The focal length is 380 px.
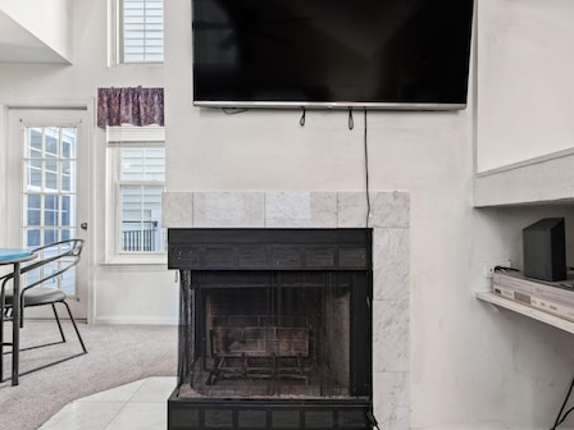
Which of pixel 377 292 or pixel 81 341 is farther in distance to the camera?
pixel 81 341

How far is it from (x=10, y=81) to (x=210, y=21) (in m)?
3.04

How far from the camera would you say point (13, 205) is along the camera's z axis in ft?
11.8

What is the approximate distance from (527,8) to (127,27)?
135 inches

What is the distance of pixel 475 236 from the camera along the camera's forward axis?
1731mm

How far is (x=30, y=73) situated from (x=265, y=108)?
3106mm

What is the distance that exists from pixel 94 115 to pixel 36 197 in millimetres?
990

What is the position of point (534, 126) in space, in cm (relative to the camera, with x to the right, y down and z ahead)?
(108, -38, 174)

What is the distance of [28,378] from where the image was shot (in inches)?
90.1

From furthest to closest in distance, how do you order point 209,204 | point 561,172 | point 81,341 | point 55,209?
point 55,209, point 81,341, point 209,204, point 561,172

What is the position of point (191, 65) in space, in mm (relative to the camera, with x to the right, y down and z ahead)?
(-426, -657, 1721)

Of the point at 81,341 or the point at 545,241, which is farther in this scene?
the point at 81,341

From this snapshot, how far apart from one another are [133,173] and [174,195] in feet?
7.54

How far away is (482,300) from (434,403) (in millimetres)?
508

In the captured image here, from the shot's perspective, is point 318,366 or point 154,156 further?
point 154,156

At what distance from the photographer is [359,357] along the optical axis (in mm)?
1706

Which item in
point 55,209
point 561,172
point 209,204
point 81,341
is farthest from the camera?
point 55,209

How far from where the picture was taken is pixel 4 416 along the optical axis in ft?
5.99

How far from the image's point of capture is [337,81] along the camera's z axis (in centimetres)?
168

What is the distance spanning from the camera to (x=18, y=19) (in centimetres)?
294

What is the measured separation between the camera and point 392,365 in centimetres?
166

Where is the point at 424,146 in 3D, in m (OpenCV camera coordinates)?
(0.61, -0.30, 1.75)

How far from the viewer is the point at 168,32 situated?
173cm
